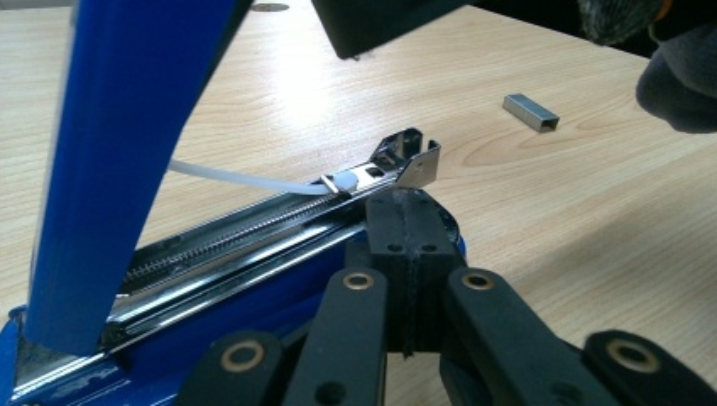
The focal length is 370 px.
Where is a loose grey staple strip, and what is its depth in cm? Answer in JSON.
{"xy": [531, 110], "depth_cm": 21.8}
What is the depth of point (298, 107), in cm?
23.1
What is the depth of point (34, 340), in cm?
6.9
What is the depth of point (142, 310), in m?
0.081
